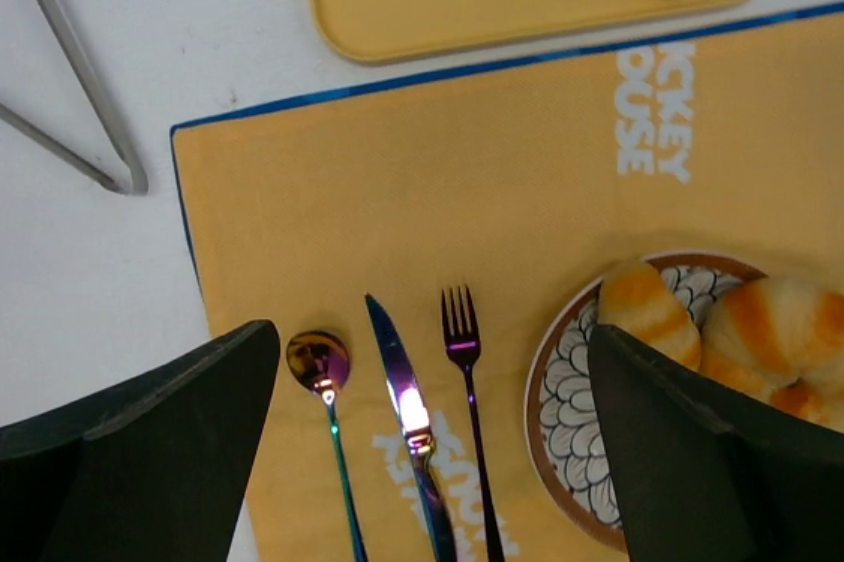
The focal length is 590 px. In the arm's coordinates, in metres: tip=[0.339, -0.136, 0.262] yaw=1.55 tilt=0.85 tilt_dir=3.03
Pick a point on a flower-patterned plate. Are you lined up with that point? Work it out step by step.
Flower-patterned plate: at (565, 441)
Where the gripper would land if lowered straight down: (410, 277)
Offset right in the picture ≈ 0.105 m
Offset up in the picture ≈ -0.110 m
Picture right, in the arm's axes = (cos(yaw), sin(yaw)) = (cos(1.55), sin(1.55)) = (0.021, 1.000)
Picture up, in the arm's axes = (-sin(yaw), cos(yaw)) = (-1.000, 0.021)
Move = offset right * picture right + offset up * picture up = 0.105 * (0.021, 1.000) + (-0.110) * (-1.000, 0.021) = (0.112, 0.103) m
New position = tip + move = (0.339, -0.136) + (0.112, 0.103) = (0.451, -0.033) m
Distance to move = sqrt(0.112^2 + 0.103^2) = 0.152 m
Lined up (within 0.02 m)? 0.152 >= 0.02, so no
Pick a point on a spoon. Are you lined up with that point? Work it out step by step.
Spoon: at (318, 358)
Where the gripper would land if lowered straight down: (410, 277)
Offset right in the picture ≈ -0.057 m
Offset up in the picture ≈ -0.050 m
Picture right, in the arm's axes = (cos(yaw), sin(yaw)) = (cos(1.55), sin(1.55)) = (0.021, 1.000)
Picture up, in the arm's axes = (-sin(yaw), cos(yaw)) = (-1.000, 0.021)
Move = offset right * picture right + offset up * picture up = -0.057 * (0.021, 1.000) + (-0.050) * (-1.000, 0.021) = (0.049, -0.058) m
New position = tip + move = (0.339, -0.136) + (0.049, -0.058) = (0.388, -0.194) m
Distance to move = sqrt(0.049^2 + (-0.058)^2) = 0.076 m
Lined up (within 0.02 m)? 0.076 >= 0.02, so no
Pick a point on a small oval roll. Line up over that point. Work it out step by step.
Small oval roll: at (637, 303)
Where the gripper would land if lowered straight down: (410, 277)
Offset right in the picture ≈ 0.131 m
Offset up in the picture ≈ -0.011 m
Picture right, in the arm's axes = (cos(yaw), sin(yaw)) = (cos(1.55), sin(1.55)) = (0.021, 1.000)
Picture up, in the arm's axes = (-sin(yaw), cos(yaw)) = (-1.000, 0.021)
Move = offset right * picture right + offset up * picture up = 0.131 * (0.021, 1.000) + (-0.011) * (-1.000, 0.021) = (0.014, 0.131) m
New position = tip + move = (0.339, -0.136) + (0.014, 0.131) = (0.353, -0.005) m
Distance to move = sqrt(0.014^2 + 0.131^2) = 0.132 m
Lined up already (within 0.02 m)? 0.132 >= 0.02, so no
